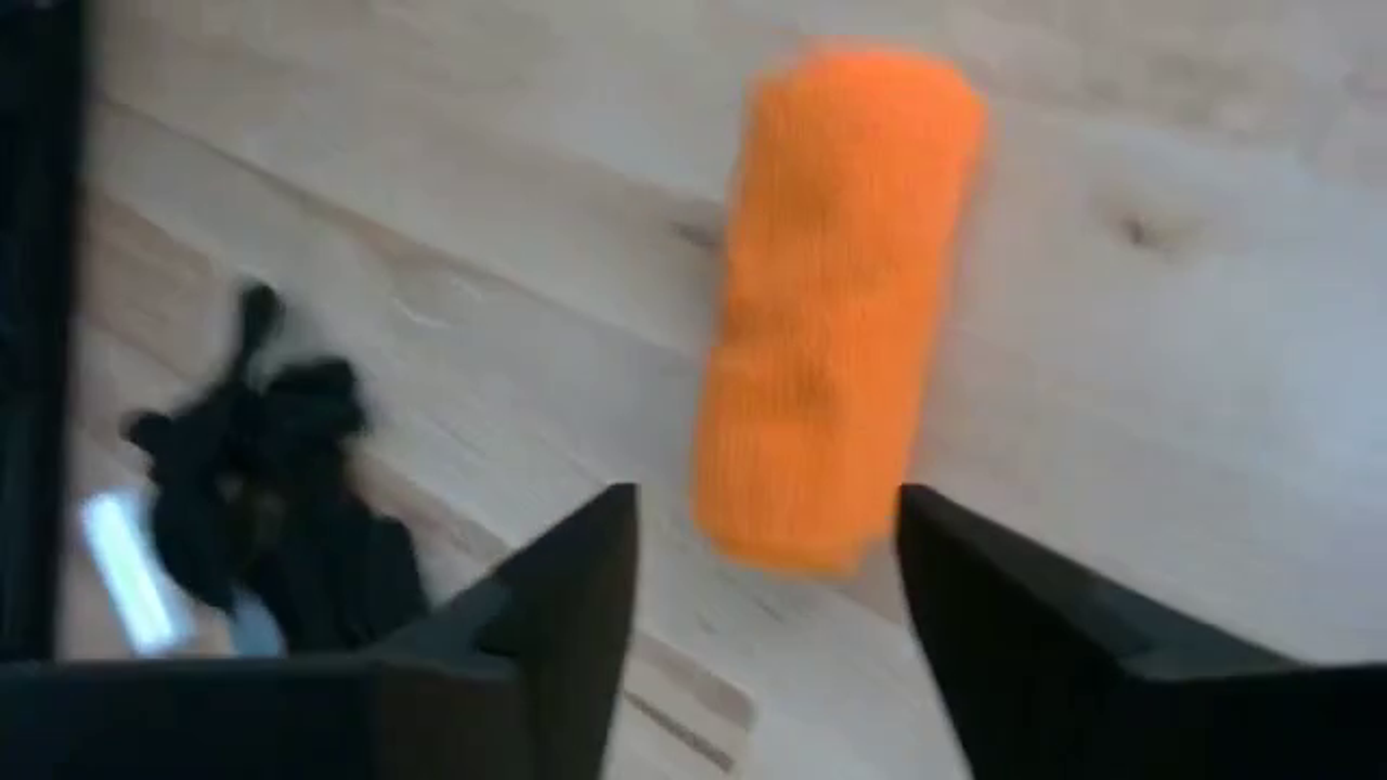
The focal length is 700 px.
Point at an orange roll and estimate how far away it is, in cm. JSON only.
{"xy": [863, 126], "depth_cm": 13.4}
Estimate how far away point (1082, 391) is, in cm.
15.9
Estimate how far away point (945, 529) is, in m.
0.086
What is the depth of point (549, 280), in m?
0.223
